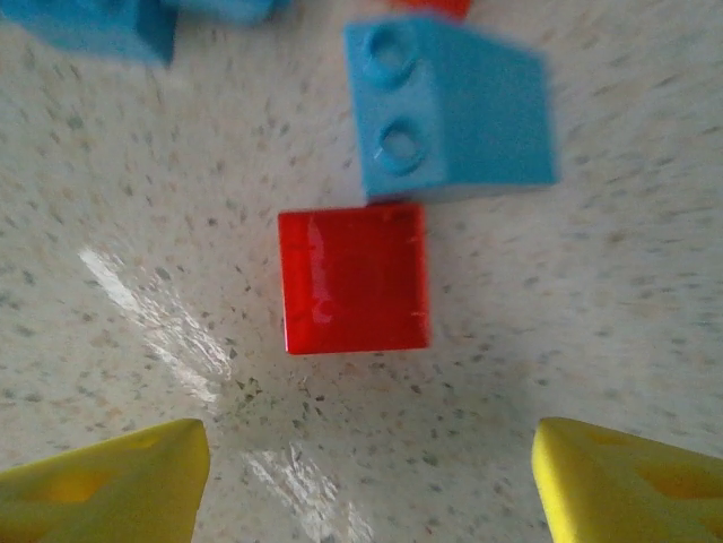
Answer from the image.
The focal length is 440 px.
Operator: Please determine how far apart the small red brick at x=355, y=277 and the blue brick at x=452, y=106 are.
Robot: Approx. 4.0 centimetres.
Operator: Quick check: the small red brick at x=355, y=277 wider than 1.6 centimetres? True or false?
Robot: True.
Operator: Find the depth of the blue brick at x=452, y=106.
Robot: Approx. 8.2 centimetres.
